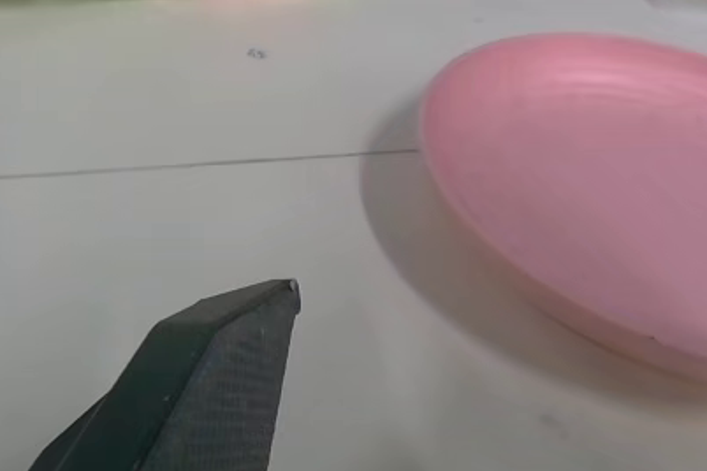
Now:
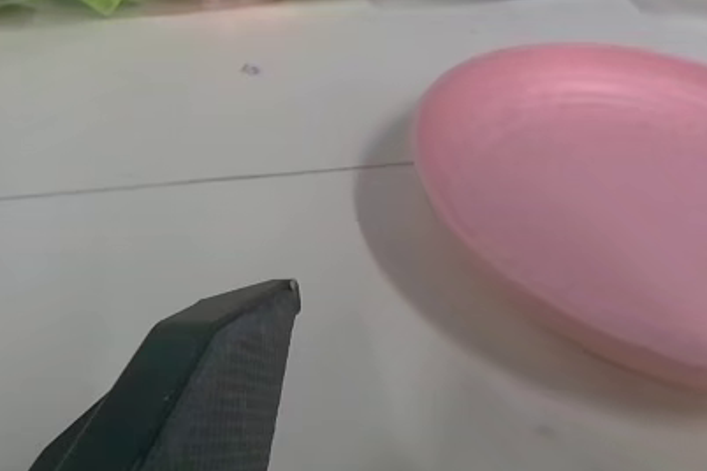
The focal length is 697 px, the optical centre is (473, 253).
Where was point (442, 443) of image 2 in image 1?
[445, 430]
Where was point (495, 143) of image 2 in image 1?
[501, 132]
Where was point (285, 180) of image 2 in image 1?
[290, 165]
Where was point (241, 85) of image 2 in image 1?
[247, 69]
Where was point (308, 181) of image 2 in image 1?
[313, 167]
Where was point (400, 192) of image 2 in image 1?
[405, 179]
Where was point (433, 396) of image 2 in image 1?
[437, 383]
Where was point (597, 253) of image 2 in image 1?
[602, 244]
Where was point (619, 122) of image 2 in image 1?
[626, 113]
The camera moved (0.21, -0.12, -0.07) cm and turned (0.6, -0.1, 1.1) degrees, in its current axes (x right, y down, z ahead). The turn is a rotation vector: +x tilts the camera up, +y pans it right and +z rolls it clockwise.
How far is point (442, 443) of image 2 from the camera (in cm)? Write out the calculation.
In image 1: (445, 430)
Lens distortion: small
With the camera's turn undone = (445, 430) rotated by (-0.6, 0.1, -1.1) degrees = (450, 438)
Parallax in x = 450 - 442 = 8 px, too small to triangulate
Depth by eye ~ 17.1 cm
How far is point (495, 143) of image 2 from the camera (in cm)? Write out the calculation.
In image 1: (501, 132)
Lens distortion: small
With the camera's turn undone = (501, 132) rotated by (-0.6, 0.1, -1.1) degrees = (500, 139)
Parallax in x = 500 - 495 = 5 px, too small to triangulate
Depth by eye ~ 26.9 cm
